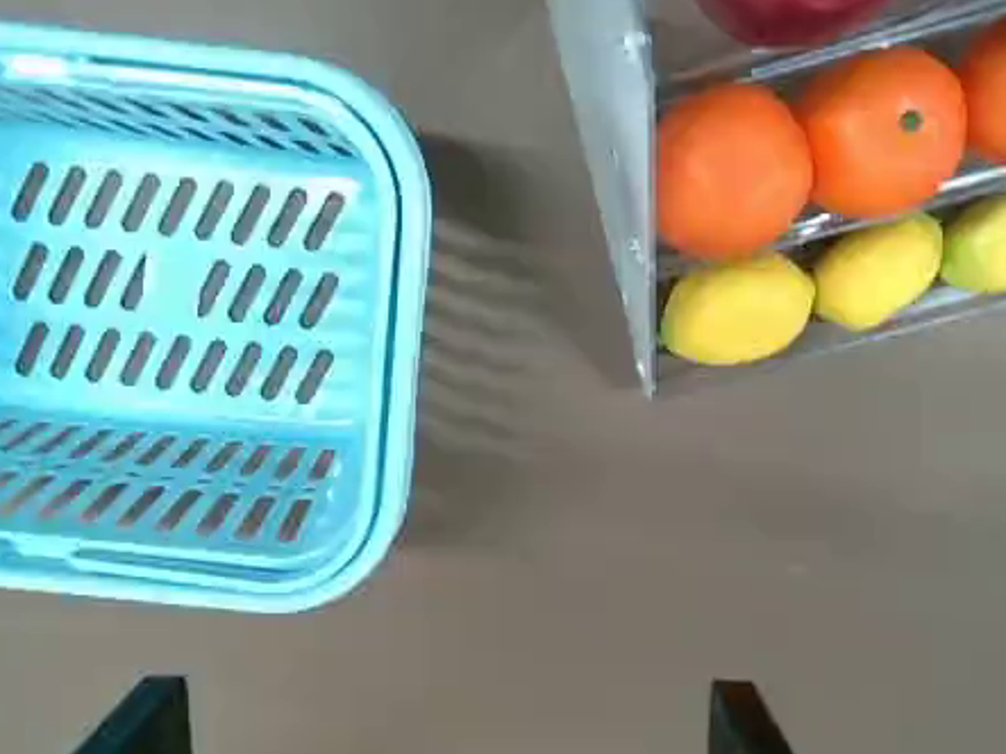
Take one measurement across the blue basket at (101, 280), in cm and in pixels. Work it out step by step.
True size ≈ 23.1 cm
Edge pixels: (56, 589), (110, 38)
Apparent size = sqrt((110 - 56)^2 + (589 - 38)^2) = 554 px
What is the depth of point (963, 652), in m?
0.593
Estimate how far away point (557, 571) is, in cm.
57.7
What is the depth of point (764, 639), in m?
0.590
